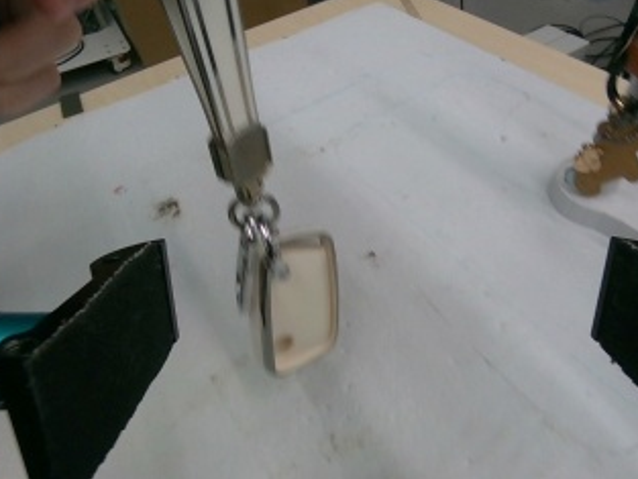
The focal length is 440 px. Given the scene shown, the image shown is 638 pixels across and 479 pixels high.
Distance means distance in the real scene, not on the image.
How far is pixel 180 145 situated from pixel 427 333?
0.261 m

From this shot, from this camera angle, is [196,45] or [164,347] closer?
[164,347]

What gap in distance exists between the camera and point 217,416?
23.0cm

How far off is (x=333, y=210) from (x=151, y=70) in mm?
331

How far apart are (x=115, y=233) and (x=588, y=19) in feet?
6.733

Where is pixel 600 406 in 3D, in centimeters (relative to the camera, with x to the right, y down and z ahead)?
(13.7, 8.2, 21.0)

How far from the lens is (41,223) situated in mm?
339

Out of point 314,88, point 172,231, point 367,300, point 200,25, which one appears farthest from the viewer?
point 314,88

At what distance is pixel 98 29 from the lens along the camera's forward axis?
6.023 feet

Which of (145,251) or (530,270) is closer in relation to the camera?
(145,251)

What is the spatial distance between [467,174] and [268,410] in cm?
21.4

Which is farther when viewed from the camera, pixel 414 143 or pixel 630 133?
pixel 414 143

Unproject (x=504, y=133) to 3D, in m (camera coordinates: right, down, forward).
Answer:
(0.148, -0.085, 0.348)

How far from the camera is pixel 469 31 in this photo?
1.617 ft

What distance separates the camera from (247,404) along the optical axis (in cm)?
23.2

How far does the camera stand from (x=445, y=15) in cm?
52.7

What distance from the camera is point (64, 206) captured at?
34.8 centimetres

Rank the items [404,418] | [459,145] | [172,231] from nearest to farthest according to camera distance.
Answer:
[404,418]
[172,231]
[459,145]

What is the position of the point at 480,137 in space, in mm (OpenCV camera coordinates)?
(128, -81, 347)

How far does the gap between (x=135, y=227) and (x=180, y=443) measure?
163mm

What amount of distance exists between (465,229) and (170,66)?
15.57 inches

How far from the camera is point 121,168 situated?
37.2 cm

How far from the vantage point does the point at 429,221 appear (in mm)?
298
